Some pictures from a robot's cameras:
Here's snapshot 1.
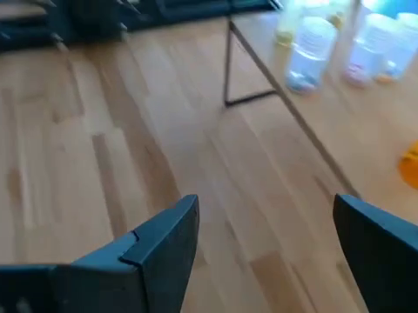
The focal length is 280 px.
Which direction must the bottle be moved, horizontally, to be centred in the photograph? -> Left.
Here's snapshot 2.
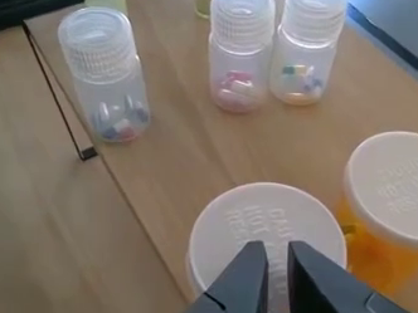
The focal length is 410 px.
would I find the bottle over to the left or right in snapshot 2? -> Left.
